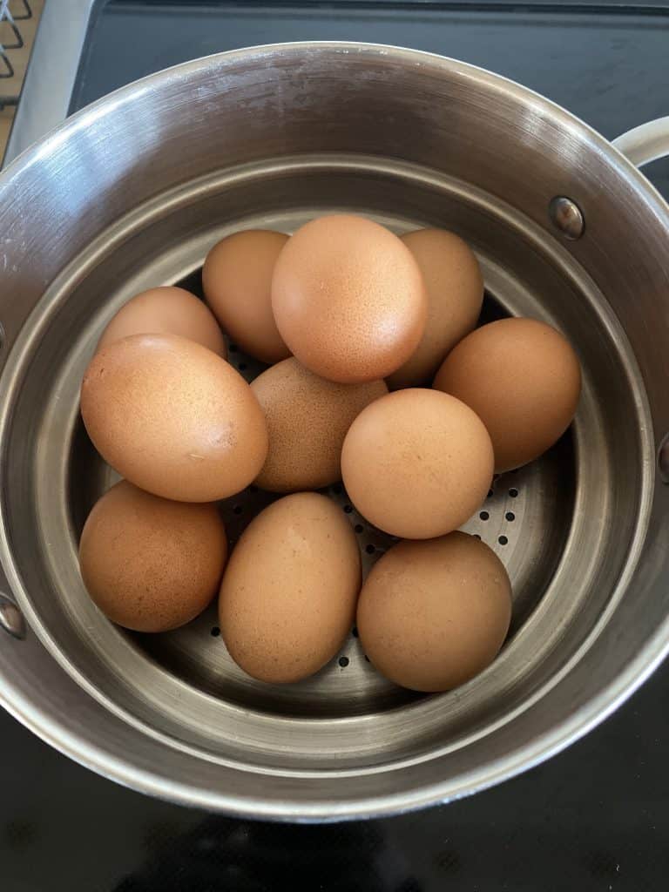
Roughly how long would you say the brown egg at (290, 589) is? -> 56mm
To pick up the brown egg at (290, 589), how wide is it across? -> 39mm
